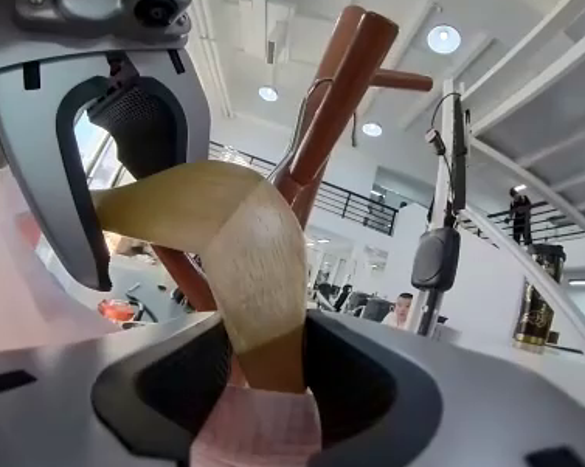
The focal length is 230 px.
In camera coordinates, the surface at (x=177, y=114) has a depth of 9.6 cm.
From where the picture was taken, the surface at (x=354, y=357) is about 7.6 cm away.
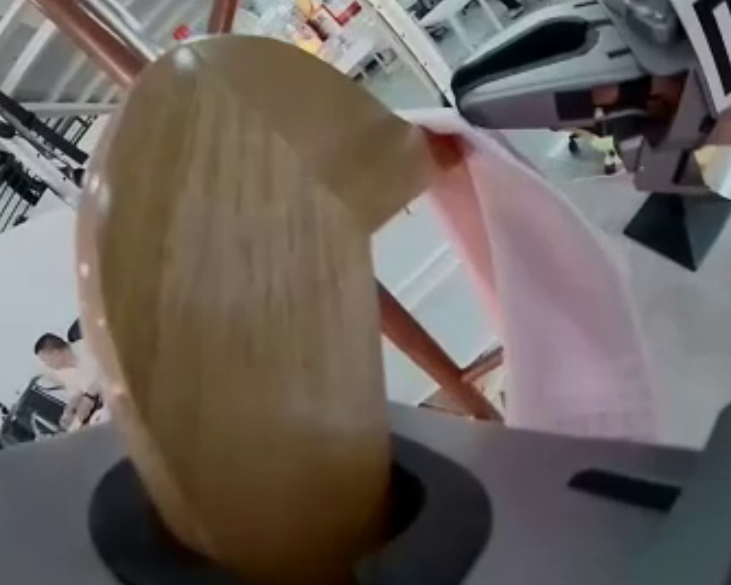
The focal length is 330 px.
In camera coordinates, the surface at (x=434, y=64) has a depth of 46.5 cm.
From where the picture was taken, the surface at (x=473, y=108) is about 17.8 cm away.
